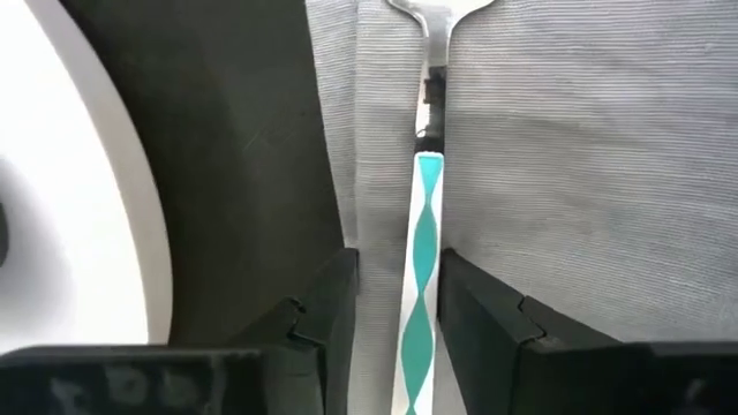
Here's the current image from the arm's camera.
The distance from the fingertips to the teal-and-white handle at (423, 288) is 14 millimeters.
